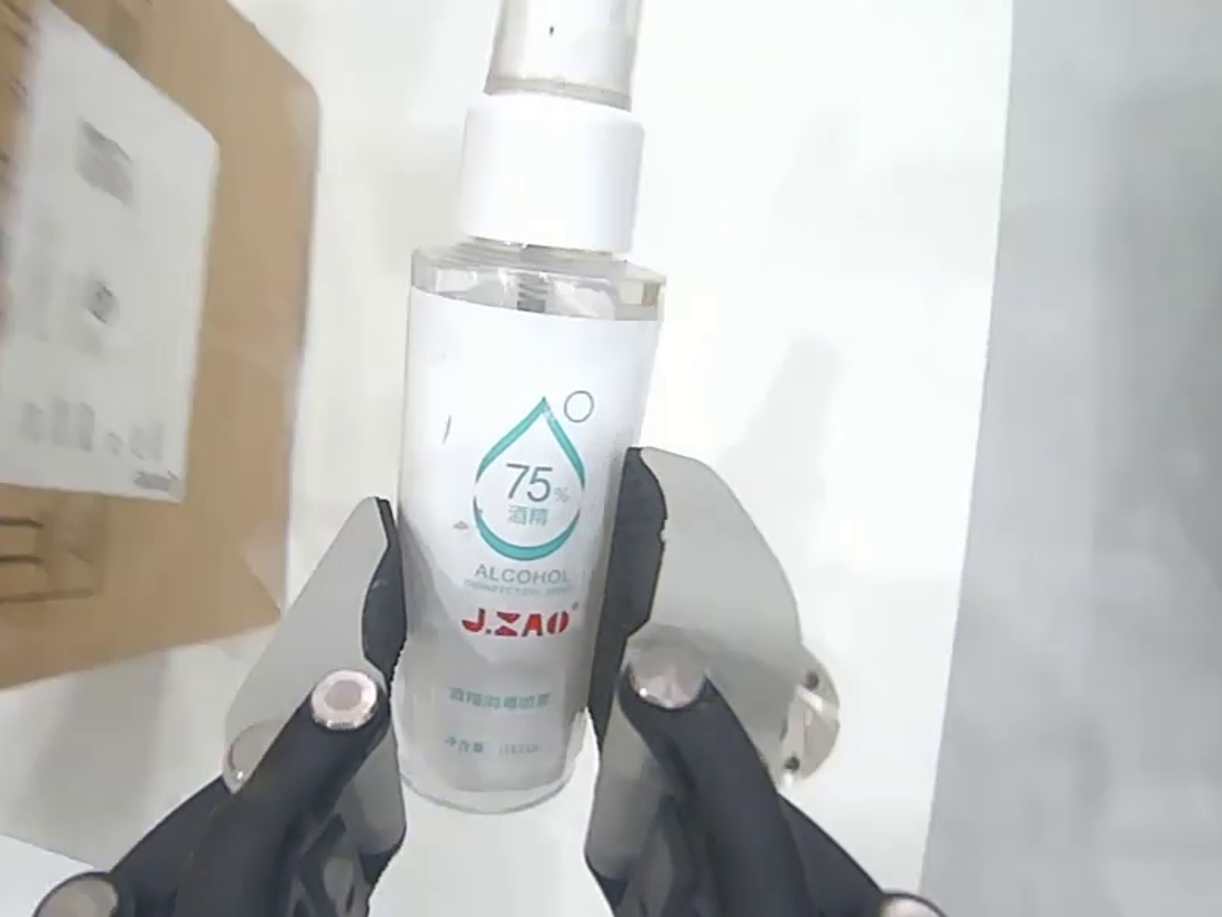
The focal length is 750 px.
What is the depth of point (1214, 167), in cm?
73.1
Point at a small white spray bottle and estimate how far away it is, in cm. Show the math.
Position in the image: (531, 319)
Edge pixels: (410, 322), (653, 346)
Apparent size = sqrt((653 - 410)^2 + (346 - 322)^2) = 244 px
Real size ≈ 3.5 cm
Depth = focal length * real size / apparent size = 750 * 3.5 / 244 = 10.8 cm
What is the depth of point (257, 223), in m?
0.29
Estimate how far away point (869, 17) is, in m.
0.27
